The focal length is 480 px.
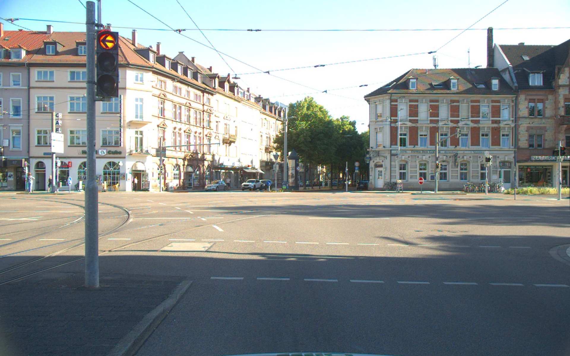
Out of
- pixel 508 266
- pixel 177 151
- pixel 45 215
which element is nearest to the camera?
pixel 508 266

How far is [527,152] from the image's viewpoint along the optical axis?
58.2m

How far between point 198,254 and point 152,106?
53.3 m

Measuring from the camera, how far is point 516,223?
15.5 meters

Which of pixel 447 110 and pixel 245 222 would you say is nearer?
pixel 245 222

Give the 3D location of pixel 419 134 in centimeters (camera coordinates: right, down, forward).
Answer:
(1563, -470, 5797)

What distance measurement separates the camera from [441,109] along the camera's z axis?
191ft

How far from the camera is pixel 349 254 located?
9.30 metres

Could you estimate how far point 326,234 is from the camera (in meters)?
12.2

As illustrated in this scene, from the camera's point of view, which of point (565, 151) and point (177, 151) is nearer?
point (565, 151)

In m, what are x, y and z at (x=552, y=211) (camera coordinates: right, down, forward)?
(11.41, 1.49, 20.86)

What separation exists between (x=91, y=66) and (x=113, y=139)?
2142 inches

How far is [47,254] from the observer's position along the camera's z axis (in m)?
8.66

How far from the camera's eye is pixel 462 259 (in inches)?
354

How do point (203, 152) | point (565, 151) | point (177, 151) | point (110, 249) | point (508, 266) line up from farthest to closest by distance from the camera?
point (203, 152)
point (177, 151)
point (565, 151)
point (110, 249)
point (508, 266)

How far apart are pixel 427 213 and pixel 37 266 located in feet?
48.8

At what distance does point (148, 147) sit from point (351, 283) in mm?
54961

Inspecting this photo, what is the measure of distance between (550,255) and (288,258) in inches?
212

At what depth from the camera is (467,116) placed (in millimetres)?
58302

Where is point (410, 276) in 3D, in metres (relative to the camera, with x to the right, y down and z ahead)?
(1.88, 1.50, 7.47)

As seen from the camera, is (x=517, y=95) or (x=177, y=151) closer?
(x=517, y=95)

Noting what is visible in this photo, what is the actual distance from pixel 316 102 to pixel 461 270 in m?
62.9

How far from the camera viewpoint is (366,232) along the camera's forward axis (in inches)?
506
